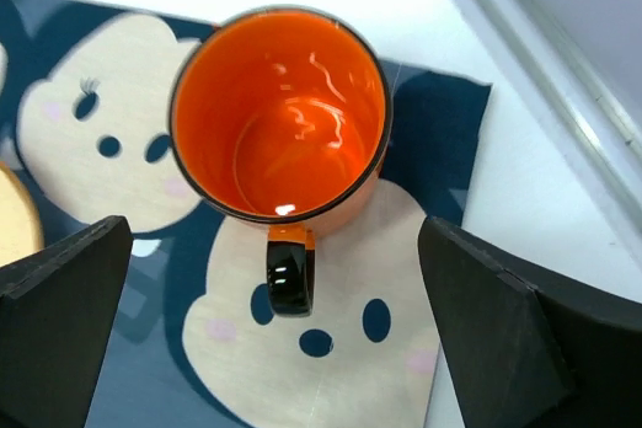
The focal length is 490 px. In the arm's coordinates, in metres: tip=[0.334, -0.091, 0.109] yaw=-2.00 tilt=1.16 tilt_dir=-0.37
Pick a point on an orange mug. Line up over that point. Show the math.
Orange mug: at (282, 118)
Going straight down, the gripper lands at: (287, 242)
Offset right in the picture ≈ -0.009 m
Offset up in the picture ≈ 0.073 m
Picture right, in the arm's axes = (cos(yaw), sin(yaw)) = (cos(-2.00), sin(-2.00)) = (-0.416, -0.909)
Picture up, in the arm's axes = (-sin(yaw), cos(yaw)) = (0.909, -0.416)
Move = offset right × picture right + offset up × picture up = -0.009 × (-0.416, -0.909) + 0.073 × (0.909, -0.416) = (0.070, -0.022) m
Goal = tip + move = (0.334, -0.091) + (0.070, -0.022) = (0.404, -0.113) m
Length of the move = √(0.070² + (-0.022)²) = 0.073 m
Lined up already (within 0.02 m)? 0.073 ≥ 0.02, so no
